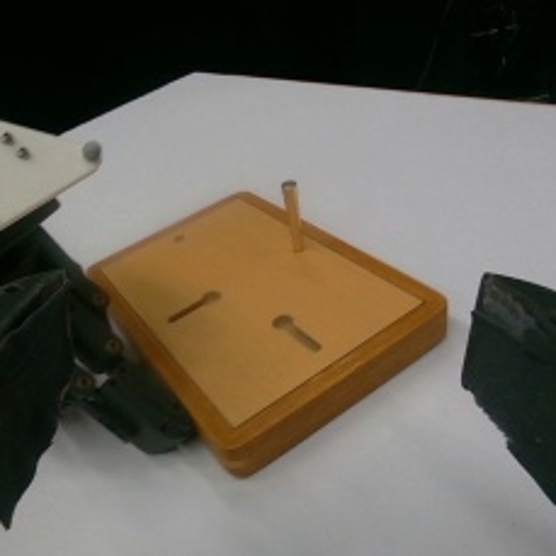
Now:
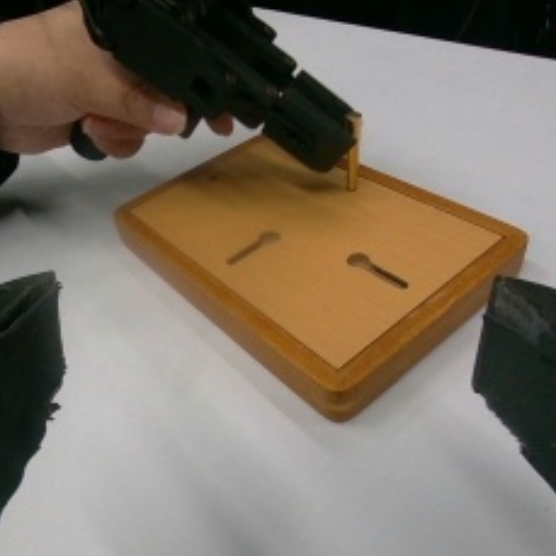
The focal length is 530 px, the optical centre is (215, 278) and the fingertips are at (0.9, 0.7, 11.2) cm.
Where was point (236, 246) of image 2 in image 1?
[180, 305]
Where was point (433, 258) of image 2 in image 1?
[351, 322]
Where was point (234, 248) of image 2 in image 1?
[178, 307]
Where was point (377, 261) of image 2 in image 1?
[300, 323]
